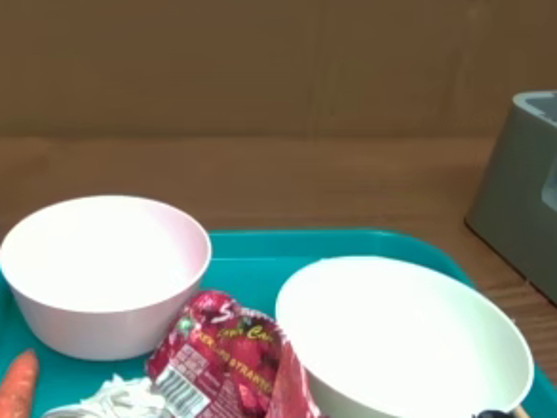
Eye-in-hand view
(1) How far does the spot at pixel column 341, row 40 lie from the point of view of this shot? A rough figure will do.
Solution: Close to 0.60 m.
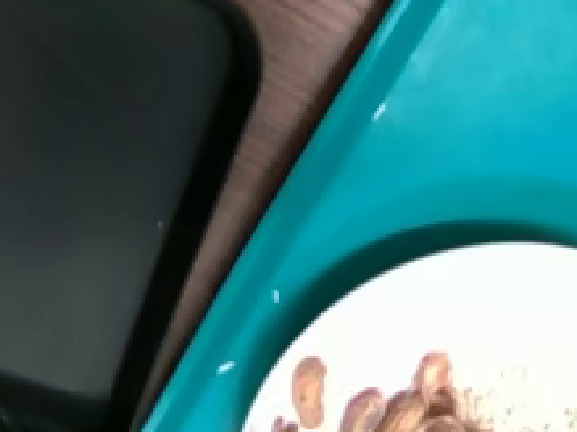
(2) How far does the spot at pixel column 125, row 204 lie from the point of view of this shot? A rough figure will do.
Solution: Close to 0.30 m.
